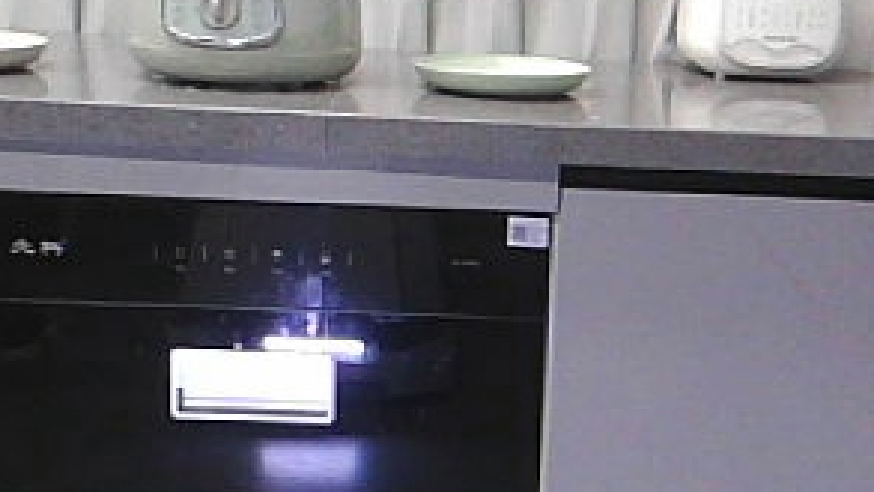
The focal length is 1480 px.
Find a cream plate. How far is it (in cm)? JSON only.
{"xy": [562, 73], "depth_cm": 158.1}
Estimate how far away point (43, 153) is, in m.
1.418
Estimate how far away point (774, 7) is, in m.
1.823
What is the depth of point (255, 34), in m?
1.484
